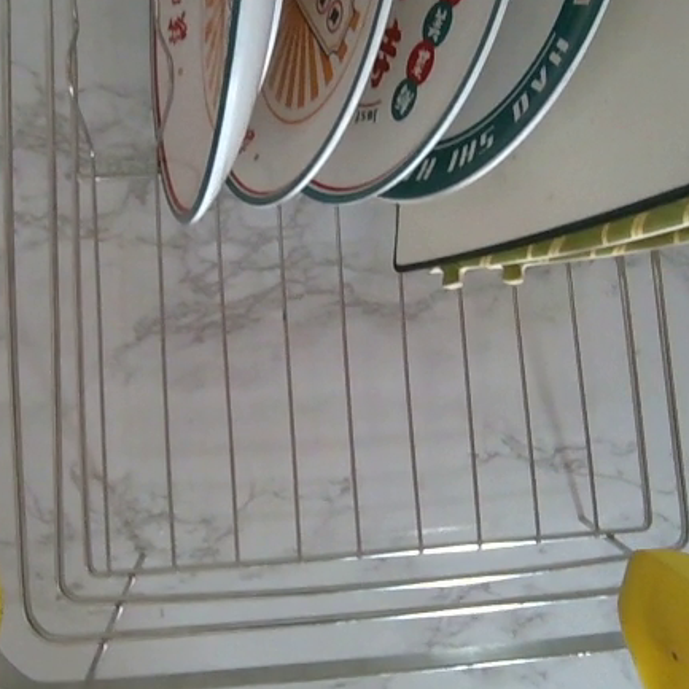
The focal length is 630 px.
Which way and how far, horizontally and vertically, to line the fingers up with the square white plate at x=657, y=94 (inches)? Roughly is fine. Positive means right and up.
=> 5, 2
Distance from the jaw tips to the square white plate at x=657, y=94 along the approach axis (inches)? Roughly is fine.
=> 6
